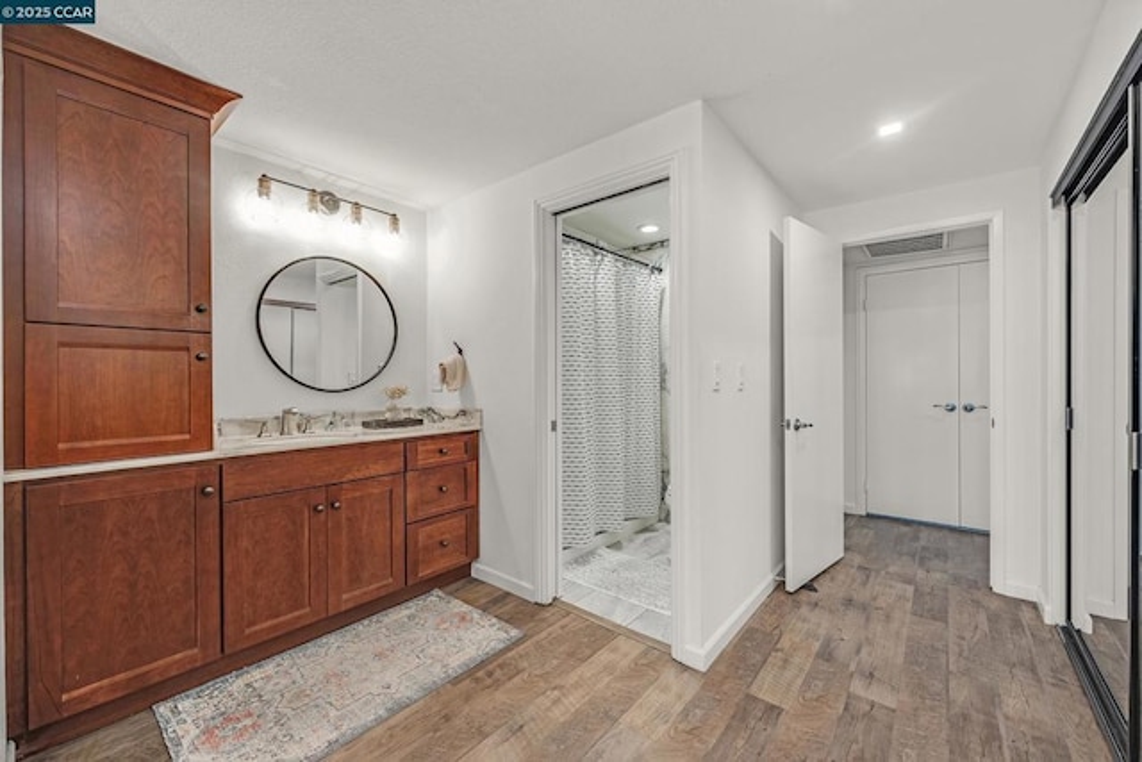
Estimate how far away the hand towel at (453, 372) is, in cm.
292.2
